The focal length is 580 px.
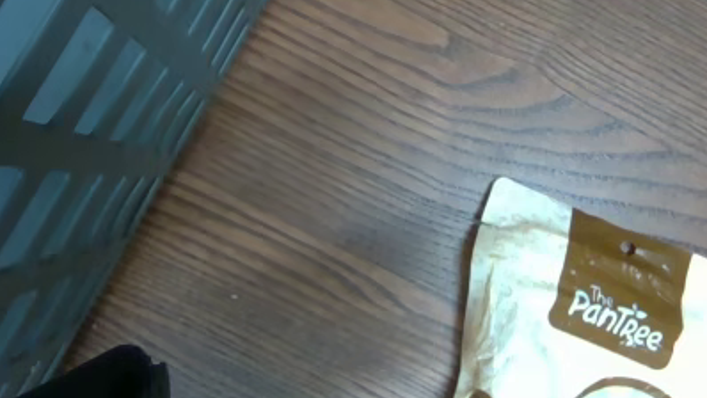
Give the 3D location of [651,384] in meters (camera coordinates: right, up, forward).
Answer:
(0.145, -0.091, 0.267)

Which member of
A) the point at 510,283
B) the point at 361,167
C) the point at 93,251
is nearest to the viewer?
the point at 93,251

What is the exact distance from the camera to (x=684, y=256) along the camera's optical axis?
0.919ft

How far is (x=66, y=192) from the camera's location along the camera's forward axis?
0.590ft

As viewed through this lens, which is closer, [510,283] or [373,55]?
[510,283]

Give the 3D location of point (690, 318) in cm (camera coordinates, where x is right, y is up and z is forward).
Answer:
(17.0, -6.1, 27.2)

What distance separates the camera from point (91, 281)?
0.256 m

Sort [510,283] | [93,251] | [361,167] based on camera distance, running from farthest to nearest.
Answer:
[361,167]
[510,283]
[93,251]

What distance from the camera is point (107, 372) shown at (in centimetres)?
9.0

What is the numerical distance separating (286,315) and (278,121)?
0.095m

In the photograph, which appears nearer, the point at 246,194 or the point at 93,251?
the point at 93,251

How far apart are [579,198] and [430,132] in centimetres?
8.5

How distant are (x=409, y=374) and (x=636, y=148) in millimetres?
166

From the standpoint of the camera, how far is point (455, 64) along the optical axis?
291 mm

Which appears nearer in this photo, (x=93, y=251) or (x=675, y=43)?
(x=93, y=251)

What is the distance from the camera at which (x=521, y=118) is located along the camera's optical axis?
0.949ft

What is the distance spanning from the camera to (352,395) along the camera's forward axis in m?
0.288

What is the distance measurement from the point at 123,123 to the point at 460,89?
6.49 inches

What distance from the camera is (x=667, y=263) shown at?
0.910ft

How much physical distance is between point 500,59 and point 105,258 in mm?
206

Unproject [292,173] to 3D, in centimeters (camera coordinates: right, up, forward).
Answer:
(-2.9, 1.3, 29.1)

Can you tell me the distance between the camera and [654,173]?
0.287 metres

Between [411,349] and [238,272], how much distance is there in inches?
3.62
